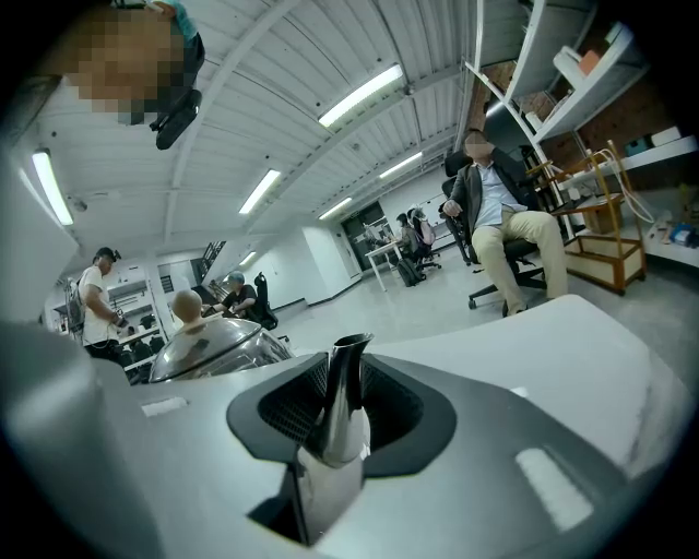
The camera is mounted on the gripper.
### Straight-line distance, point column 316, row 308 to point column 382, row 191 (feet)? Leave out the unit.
13.0

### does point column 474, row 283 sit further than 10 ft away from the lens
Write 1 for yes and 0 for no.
0

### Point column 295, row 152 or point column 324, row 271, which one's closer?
point column 295, row 152

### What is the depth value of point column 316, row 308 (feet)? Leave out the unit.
13.9

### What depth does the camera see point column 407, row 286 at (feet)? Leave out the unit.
8.2

